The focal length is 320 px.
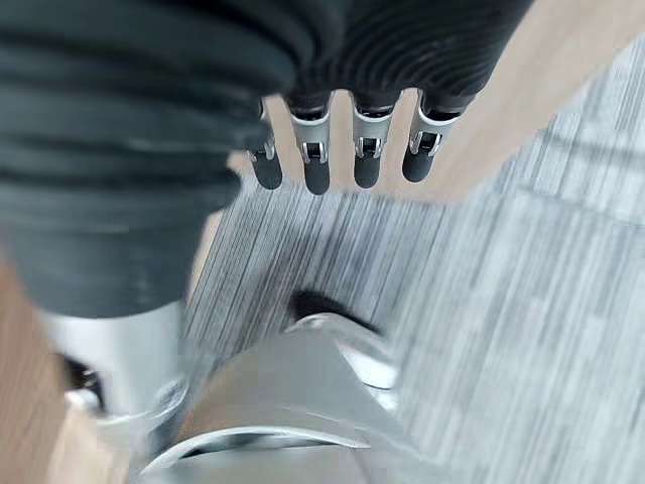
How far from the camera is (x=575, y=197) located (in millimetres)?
541

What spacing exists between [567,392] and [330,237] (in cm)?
46.1

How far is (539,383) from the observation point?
1.684 ft

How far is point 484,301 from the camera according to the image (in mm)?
536

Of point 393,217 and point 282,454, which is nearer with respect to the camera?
point 282,454

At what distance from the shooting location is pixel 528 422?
50.6 cm

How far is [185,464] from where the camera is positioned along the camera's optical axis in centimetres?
14.3

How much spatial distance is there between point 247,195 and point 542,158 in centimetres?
52.4

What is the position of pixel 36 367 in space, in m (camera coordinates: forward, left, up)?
(0.425, 0.366, -0.150)

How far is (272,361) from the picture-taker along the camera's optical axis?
197 millimetres

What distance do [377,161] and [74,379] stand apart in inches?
6.09

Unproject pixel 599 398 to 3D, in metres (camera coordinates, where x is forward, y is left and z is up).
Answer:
(0.502, -0.468, -0.229)

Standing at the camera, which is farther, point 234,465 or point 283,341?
point 283,341

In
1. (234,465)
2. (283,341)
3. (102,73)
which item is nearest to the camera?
(102,73)

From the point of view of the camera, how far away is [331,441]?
0.146 metres

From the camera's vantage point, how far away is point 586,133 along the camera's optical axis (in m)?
0.548

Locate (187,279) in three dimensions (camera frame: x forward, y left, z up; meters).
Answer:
(0.075, 0.028, -0.006)

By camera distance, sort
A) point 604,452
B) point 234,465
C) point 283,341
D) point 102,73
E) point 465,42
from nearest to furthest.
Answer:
point 102,73
point 465,42
point 234,465
point 283,341
point 604,452

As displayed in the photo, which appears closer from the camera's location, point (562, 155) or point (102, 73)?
point (102, 73)

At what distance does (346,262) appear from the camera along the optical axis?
56.0cm

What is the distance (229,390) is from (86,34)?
6.51 inches

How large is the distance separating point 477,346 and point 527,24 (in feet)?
1.558

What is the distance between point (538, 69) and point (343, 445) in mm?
265
